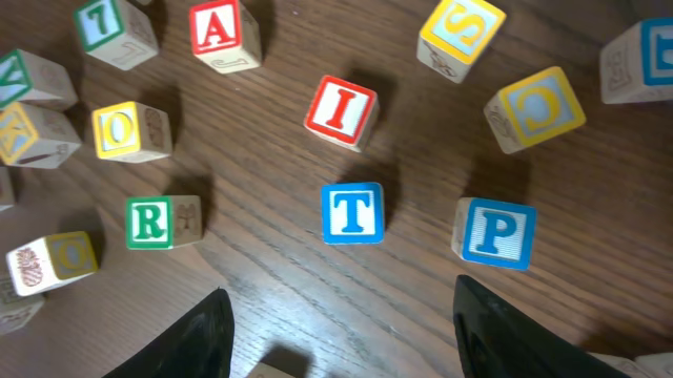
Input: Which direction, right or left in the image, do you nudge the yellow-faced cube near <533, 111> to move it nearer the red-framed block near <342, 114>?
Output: Left.
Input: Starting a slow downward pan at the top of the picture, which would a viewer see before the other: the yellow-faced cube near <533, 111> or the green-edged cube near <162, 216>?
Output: The yellow-faced cube.
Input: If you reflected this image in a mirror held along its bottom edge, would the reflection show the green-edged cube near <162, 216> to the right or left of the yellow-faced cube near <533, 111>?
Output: Left.
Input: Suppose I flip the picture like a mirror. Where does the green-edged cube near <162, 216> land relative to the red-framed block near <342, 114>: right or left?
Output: Right.
